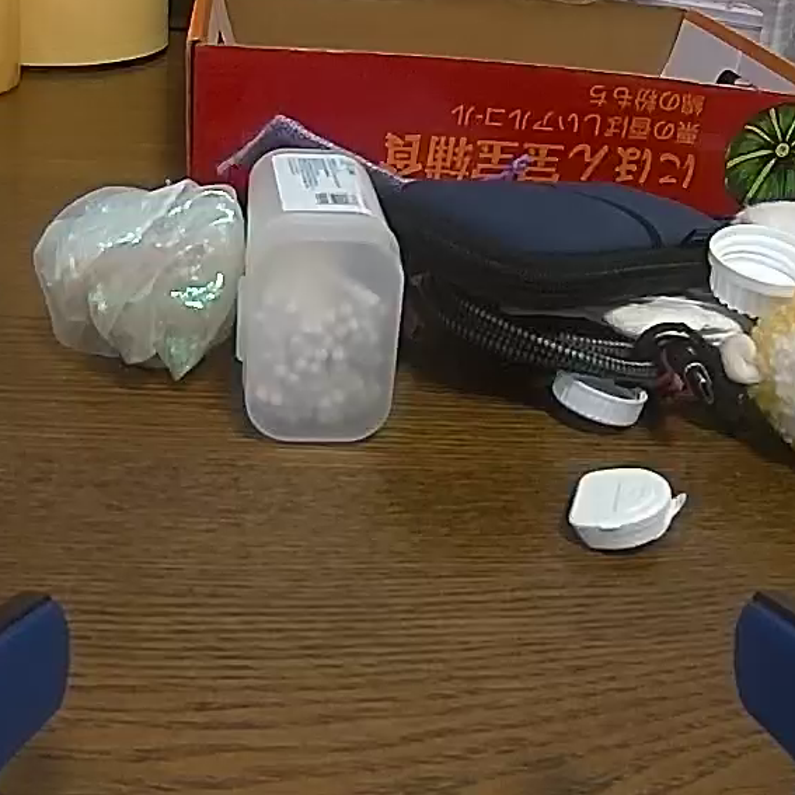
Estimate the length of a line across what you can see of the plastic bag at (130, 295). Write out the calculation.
Real span ≈ 5.1 cm
Edge pixels: (118, 356), (152, 191)
Span in pixels = √((152 − 118)² + (356 − 191)²) = 168 px
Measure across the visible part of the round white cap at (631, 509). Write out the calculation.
Real span ≈ 2.9 cm
Edge pixels: (569, 509), (679, 509)
Span in pixels = 679 − 569 = 110 px
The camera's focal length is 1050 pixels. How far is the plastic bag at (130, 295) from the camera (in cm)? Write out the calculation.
Distance from the camera = focal length × real span / span in pixels = 1050 × 5.1 / 168 = 31.9 cm
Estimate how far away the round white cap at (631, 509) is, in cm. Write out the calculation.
Distance from the camera = focal length × real span / span in pixels = 1050 × 2.9 / 110 = 27.7 cm
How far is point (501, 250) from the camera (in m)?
0.29
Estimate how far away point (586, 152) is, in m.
0.48
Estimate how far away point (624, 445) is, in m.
0.32
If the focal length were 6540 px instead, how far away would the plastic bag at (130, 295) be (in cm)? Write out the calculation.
Distance from the camera = focal length × real span / span in pixels = 6540 × 5.1 / 168 = 198.5 cm
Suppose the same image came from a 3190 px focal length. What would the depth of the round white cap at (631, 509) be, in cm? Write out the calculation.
Distance from the camera = focal length × real span / span in pixels = 3190 × 2.9 / 110 = 84.1 cm
